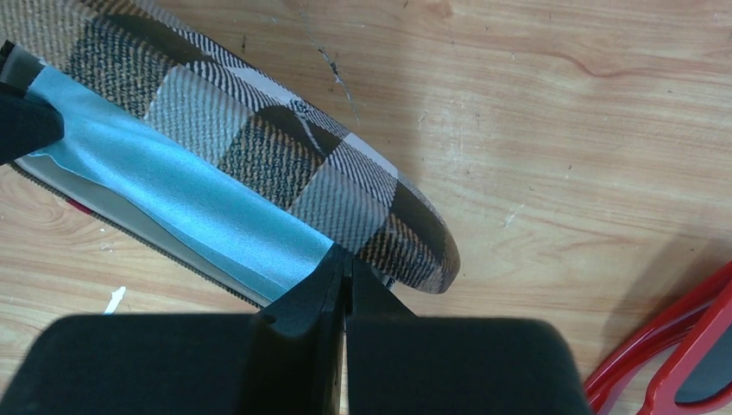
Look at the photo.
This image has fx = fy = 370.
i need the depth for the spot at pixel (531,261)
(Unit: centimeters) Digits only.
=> 15.7
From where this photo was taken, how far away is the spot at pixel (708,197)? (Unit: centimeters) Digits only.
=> 14.2
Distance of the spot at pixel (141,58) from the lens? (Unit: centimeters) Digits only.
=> 7.4
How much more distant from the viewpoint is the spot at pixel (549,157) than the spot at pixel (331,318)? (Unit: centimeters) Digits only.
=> 6.6
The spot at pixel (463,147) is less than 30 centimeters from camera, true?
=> yep
